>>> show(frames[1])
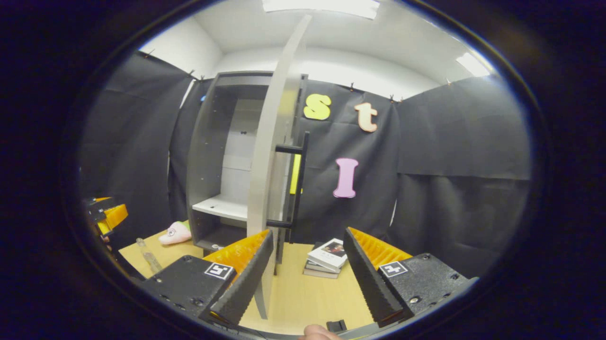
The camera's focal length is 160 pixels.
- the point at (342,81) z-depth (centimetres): 100.0
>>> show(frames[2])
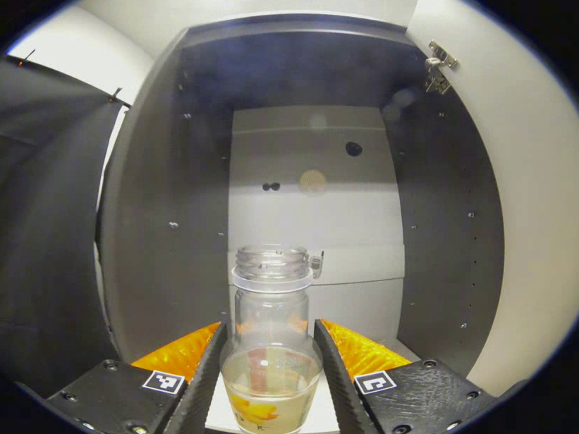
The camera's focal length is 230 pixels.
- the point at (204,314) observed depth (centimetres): 26.9
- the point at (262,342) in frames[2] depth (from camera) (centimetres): 9.2
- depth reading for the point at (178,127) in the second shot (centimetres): 22.6
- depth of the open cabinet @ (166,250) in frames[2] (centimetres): 20.3
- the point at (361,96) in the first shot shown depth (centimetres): 98.7
